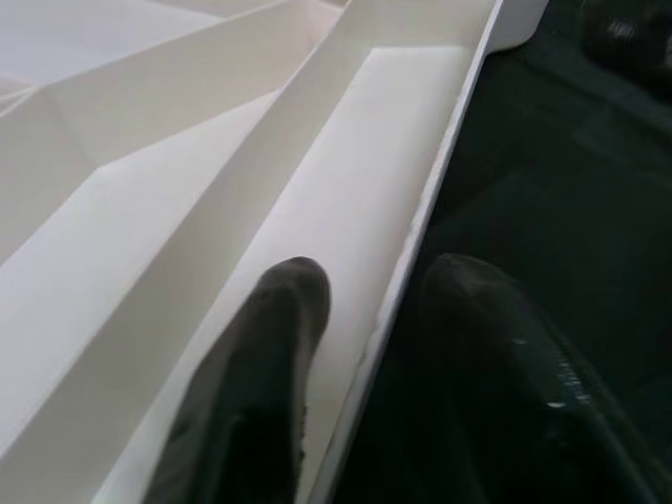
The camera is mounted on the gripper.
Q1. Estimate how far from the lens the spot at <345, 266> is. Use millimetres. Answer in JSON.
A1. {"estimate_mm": 143}

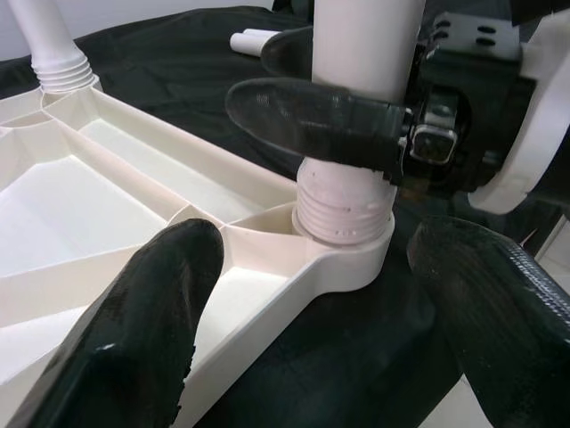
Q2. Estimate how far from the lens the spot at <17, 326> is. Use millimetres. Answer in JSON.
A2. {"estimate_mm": 184}

